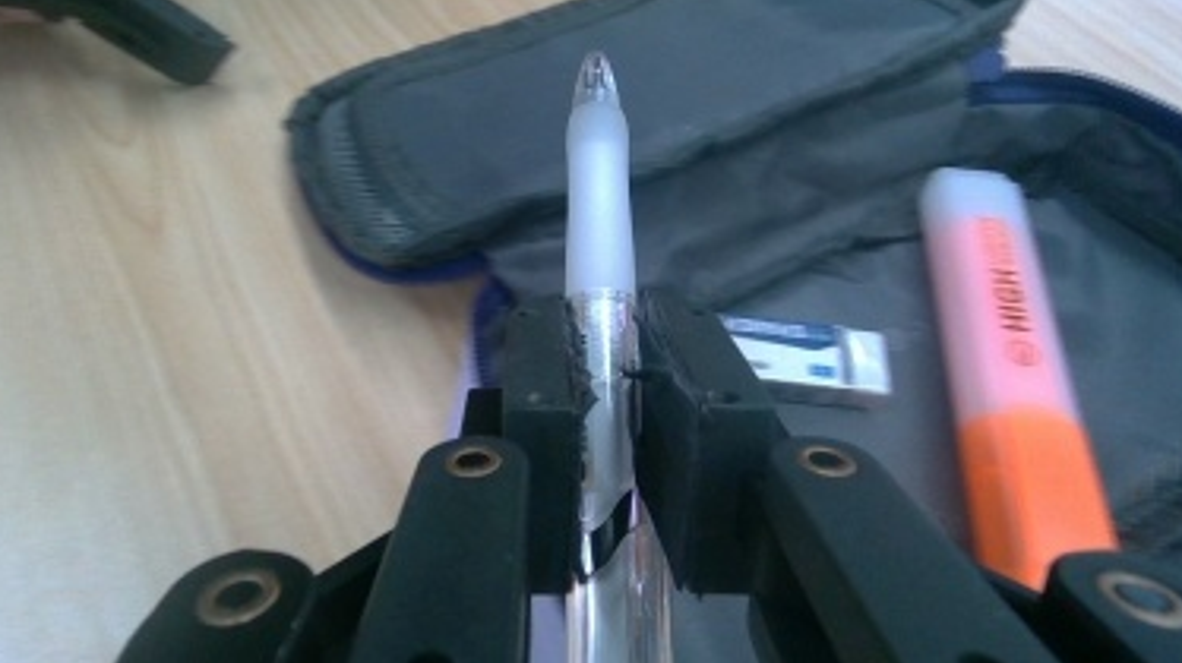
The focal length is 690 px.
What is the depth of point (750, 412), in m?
0.073
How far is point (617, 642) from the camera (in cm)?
8.1
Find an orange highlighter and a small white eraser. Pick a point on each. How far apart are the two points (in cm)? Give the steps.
Orange highlighter: at (1009, 386), depth ≈ 15.7 cm
Small white eraser: at (807, 361), depth ≈ 16.9 cm
Offset across the image ≈ 4.3 cm
Depth offset = 16.9 − 15.7 = 1.2 cm
Straight-line distance = √(offset across the image² + depth offset²) = √(4.3² + 1.2²) = 4.5 cm
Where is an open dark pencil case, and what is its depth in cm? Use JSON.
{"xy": [731, 108], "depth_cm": 18.8}
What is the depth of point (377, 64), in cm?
22.9
